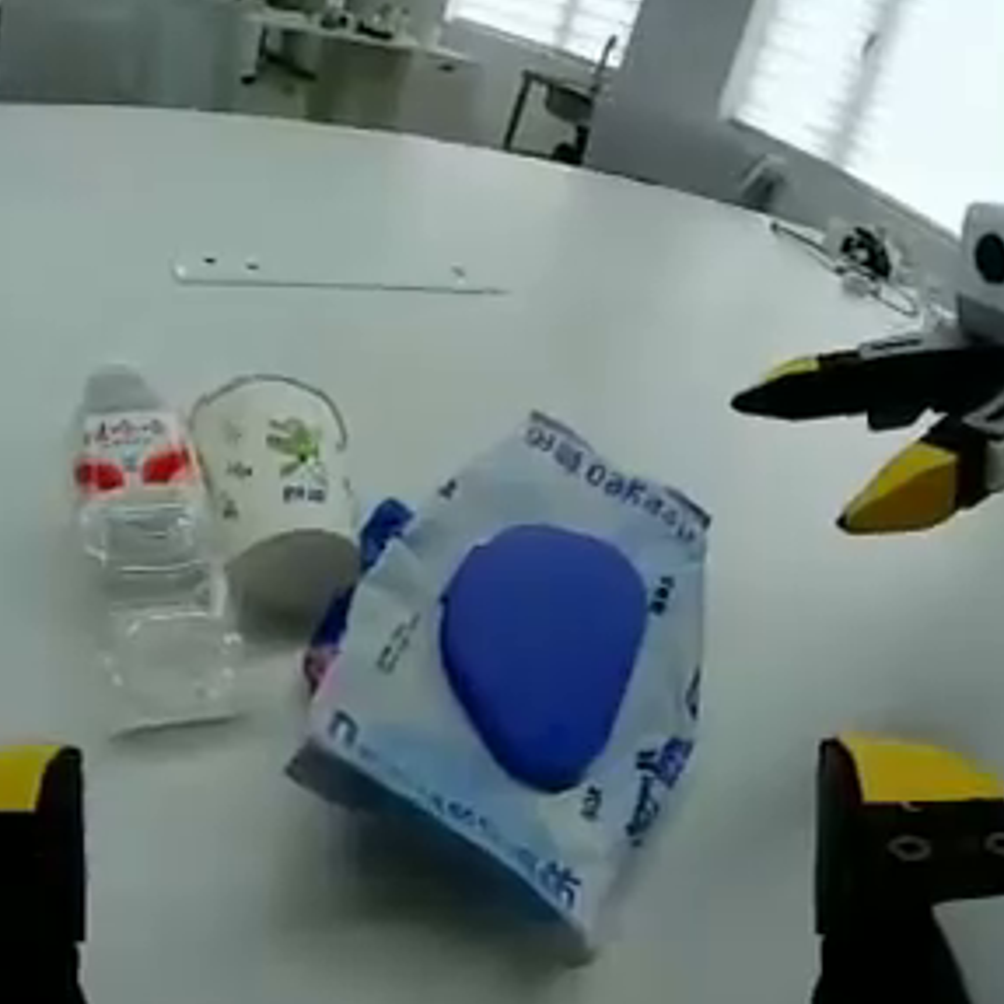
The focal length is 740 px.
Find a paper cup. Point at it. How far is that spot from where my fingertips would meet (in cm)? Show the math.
Where the fingertips would meet: at (435, 714), depth ≈ 12.4 cm
Paper cup: at (271, 435), depth ≈ 28.5 cm
Forward = object depth - fingertip depth = 28.5 - 12.4 = 16.1 cm
Right of the fingertips ≈ -6.8 cm
Down from the fingertips ≈ -4.8 cm
Distance = √(forward² + right² + down²) = √(16.1² + (-6.8)² + (-4.8)²) = 18.1 cm
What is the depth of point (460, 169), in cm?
104.6
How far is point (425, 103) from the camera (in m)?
3.360
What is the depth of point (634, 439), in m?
0.498
